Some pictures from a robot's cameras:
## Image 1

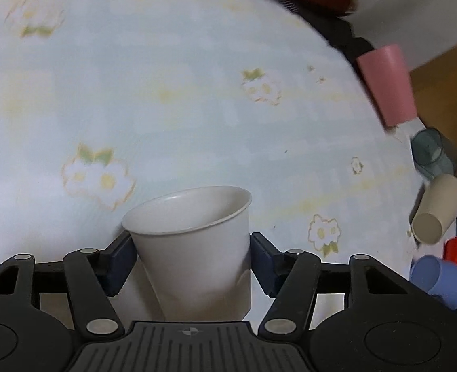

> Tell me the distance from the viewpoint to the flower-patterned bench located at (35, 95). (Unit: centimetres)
14.9 cm from the camera.
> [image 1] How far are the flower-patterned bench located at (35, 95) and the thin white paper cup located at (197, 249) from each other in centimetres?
I get 13.3 cm.
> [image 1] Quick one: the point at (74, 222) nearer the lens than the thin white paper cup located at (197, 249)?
No.
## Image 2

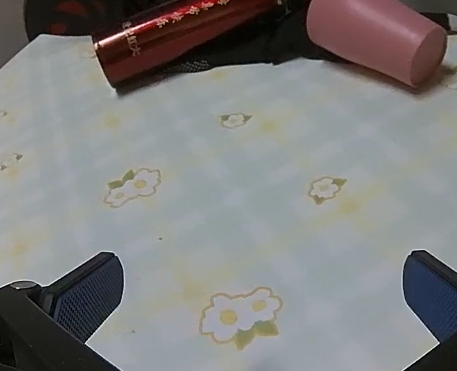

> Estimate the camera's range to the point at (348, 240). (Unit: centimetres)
Depth: 27.5 cm.
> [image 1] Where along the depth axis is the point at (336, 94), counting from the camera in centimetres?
Estimated at 33.5 cm.
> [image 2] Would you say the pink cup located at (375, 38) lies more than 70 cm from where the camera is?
No.
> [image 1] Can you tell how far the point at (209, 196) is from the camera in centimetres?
It's about 16.6 cm away.
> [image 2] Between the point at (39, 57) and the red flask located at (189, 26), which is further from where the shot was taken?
That would be the point at (39, 57).
